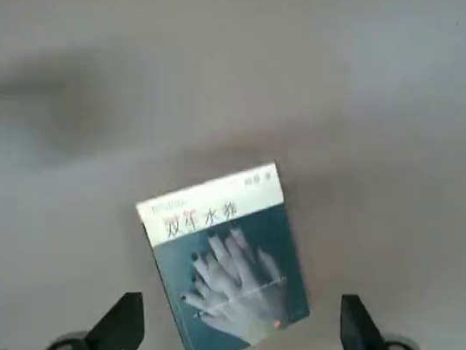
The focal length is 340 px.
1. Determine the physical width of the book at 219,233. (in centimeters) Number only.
16.4
